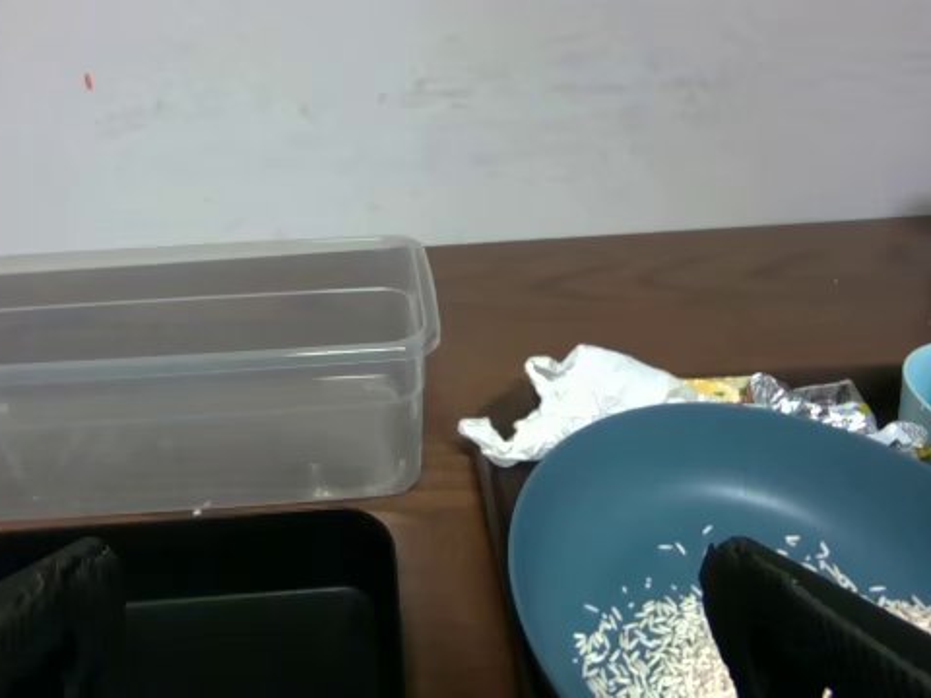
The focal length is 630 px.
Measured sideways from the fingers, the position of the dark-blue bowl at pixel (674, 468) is 5 inches to the right.
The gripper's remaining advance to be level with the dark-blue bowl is 7 inches.
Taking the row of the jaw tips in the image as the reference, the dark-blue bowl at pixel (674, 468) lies above it.
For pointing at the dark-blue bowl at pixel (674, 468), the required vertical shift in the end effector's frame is down.
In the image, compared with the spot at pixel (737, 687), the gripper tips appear higher.
